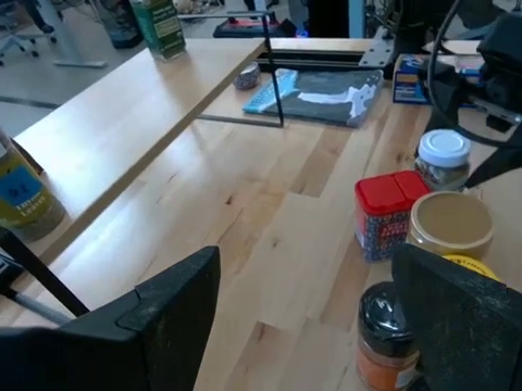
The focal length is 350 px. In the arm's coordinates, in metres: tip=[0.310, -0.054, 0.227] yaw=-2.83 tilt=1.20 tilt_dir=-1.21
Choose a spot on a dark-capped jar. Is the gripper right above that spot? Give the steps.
Dark-capped jar: pixel (388, 325)
Going straight down, the gripper lands: below the picture
Offset right in the picture ≈ 0.048 m
Offset up in the picture ≈ 0.044 m
Picture right, in the arm's axes = (cos(yaw), sin(yaw)) = (cos(-2.83), sin(-2.83)) = (-0.952, -0.307)
Picture up, in the arm's axes = (-sin(yaw), cos(yaw)) = (0.307, -0.952)
Move = offset right × picture right + offset up × picture up = 0.048 × (-0.952, -0.307) + 0.044 × (0.307, -0.952) = (-0.032, -0.057) m
Goal = tip + move = (0.310, -0.054) + (-0.032, -0.057) = (0.278, -0.111) m
Distance to move = √((-0.032)² + (-0.057)²) = 0.065 m
Lined up (within 0.02 m)? 0.065 ≥ 0.02, so no
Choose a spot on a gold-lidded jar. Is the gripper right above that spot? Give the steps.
Gold-lidded jar: pixel (450, 222)
Going straight down, the gripper lands: below the picture
Offset right in the picture ≈ 0.111 m
Offset up in the picture ≈ 0.118 m
Picture right, in the arm's axes = (cos(yaw), sin(yaw)) = (cos(-2.83), sin(-2.83)) = (-0.952, -0.307)
Picture up, in the arm's axes = (-sin(yaw), cos(yaw)) = (0.307, -0.952)
Move = offset right × picture right + offset up × picture up = 0.111 × (-0.952, -0.307) + 0.118 × (0.307, -0.952) = (-0.069, -0.146) m
Goal = tip + move = (0.310, -0.054) + (-0.069, -0.146) = (0.241, -0.200) m
Distance to move = √((-0.069)² + (-0.146)²) = 0.161 m
Lined up (within 0.02 m)? 0.161 ≥ 0.02, so no
